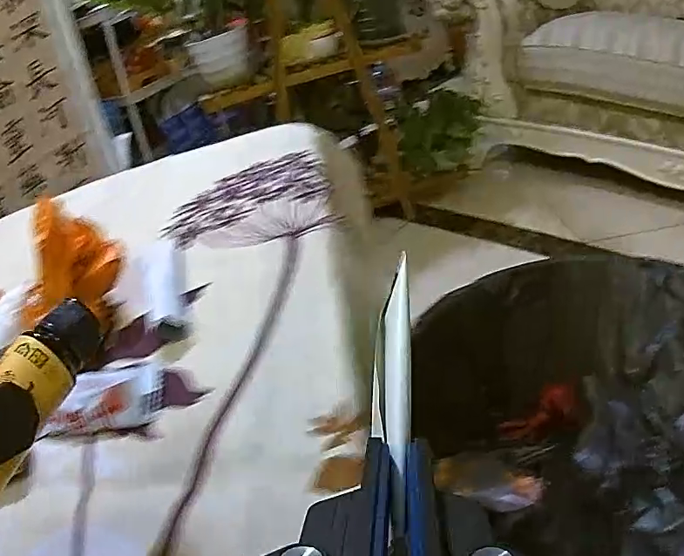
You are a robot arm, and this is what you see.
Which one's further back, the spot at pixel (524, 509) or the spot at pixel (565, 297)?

The spot at pixel (565, 297).

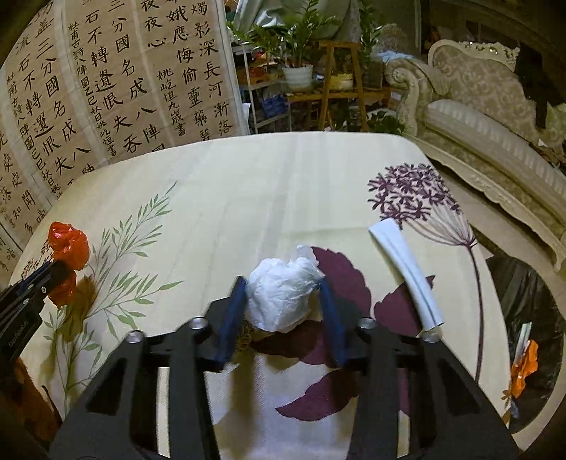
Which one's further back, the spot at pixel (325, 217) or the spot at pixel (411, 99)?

The spot at pixel (411, 99).

